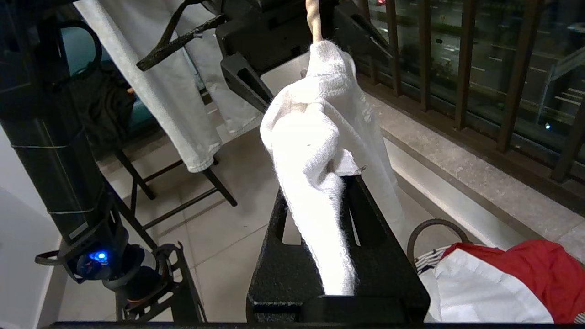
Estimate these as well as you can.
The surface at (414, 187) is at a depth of 41.6 in.
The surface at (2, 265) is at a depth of 32.4 in.
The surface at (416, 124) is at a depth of 37.4 in.
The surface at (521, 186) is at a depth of 26.9 in.
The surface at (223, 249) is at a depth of 44.6 in.
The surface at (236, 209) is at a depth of 50.4 in.
